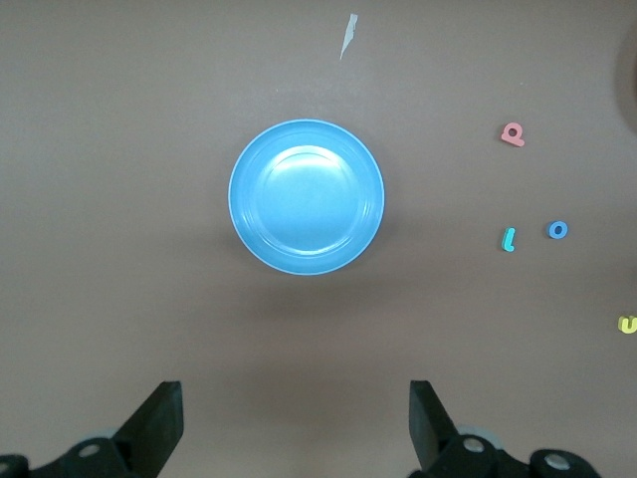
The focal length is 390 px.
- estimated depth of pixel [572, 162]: 508 millimeters
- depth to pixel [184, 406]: 571 millimeters
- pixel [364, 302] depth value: 543 millimeters
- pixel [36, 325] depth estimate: 542 millimeters
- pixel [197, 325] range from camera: 546 millimeters
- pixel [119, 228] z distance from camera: 517 millimeters
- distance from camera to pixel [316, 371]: 563 millimeters
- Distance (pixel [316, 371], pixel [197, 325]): 183 millimeters
